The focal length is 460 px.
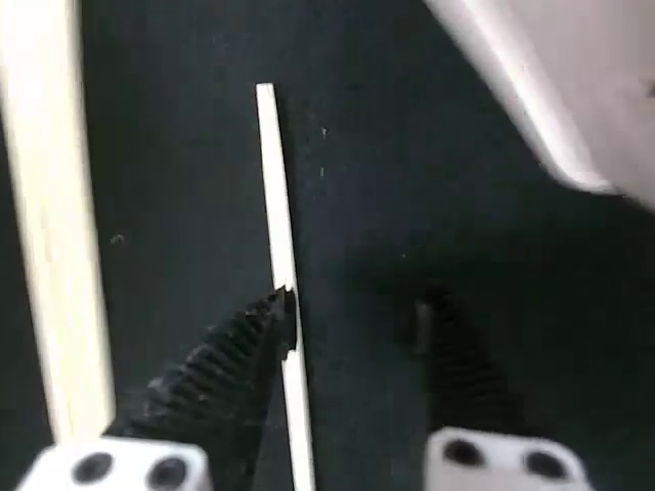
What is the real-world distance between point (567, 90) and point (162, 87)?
0.114 metres

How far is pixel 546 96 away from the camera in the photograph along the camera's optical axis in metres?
0.131

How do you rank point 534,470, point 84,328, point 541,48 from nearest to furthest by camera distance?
point 534,470 < point 541,48 < point 84,328

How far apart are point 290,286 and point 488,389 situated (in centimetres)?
7.9

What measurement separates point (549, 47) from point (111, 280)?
0.494ft

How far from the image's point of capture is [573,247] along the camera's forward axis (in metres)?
0.150

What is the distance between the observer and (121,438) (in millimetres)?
79

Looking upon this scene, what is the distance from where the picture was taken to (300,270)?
6.10 inches

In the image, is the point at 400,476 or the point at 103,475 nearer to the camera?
the point at 103,475

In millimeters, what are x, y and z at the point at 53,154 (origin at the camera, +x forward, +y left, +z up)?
(142, 81, 26)

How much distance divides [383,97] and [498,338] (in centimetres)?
9.3

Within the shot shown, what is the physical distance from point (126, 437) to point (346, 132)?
0.096 meters

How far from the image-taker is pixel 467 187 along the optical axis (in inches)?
5.62

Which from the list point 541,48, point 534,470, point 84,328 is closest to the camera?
point 534,470

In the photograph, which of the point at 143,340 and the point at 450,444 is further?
the point at 143,340

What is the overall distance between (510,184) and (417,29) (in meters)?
0.054

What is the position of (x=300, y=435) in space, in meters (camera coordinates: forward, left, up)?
(0.183, 0.008, -0.077)

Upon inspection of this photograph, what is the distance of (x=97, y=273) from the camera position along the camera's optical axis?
0.157 metres

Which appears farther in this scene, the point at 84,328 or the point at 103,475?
the point at 84,328

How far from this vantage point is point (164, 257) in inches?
6.06

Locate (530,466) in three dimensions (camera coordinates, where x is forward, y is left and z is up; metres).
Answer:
(0.073, -0.033, -0.035)

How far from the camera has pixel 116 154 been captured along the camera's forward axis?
0.463 ft

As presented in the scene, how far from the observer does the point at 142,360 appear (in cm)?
17.0
